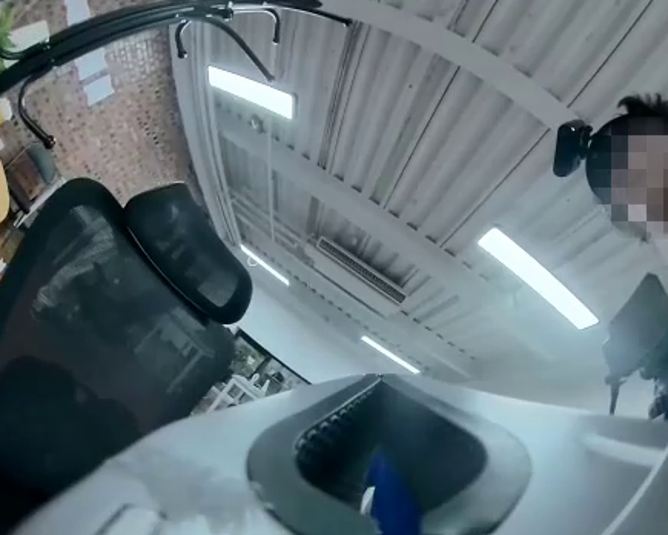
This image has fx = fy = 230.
Work out how far the spot at pixel (535,392) is from the camera's viewpoint. Report lengths in feet. Round it. Write numbers in words. -> Six feet
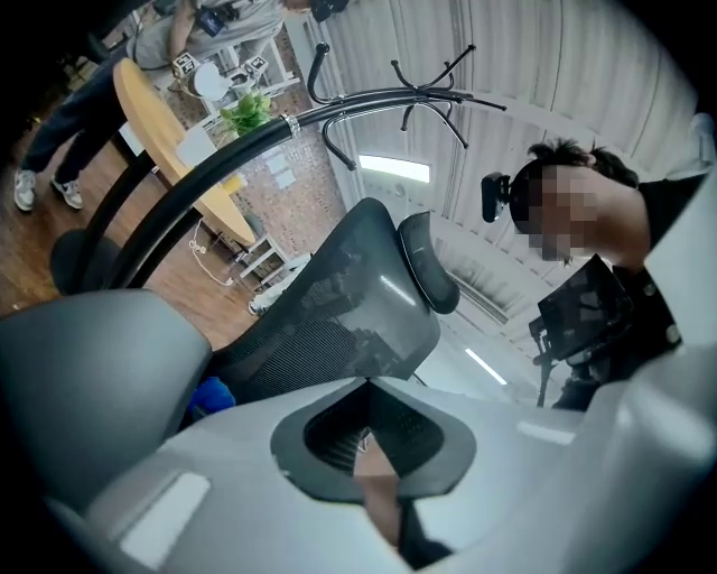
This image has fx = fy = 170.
Work out how far the spot at pixel (335,205) is from the camera's viewpoint. Report lengths in feet. Round it. Write numbers in words. -> Ten feet
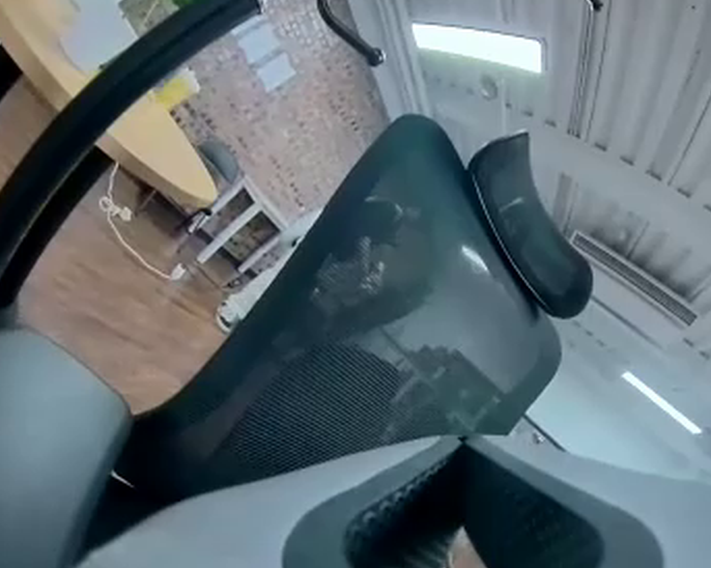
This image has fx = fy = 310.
Work out how far the spot at pixel (573,75) is from the camera's viewpoint. Report lengths in feet. Round it. Write numbers in words. -> Five feet
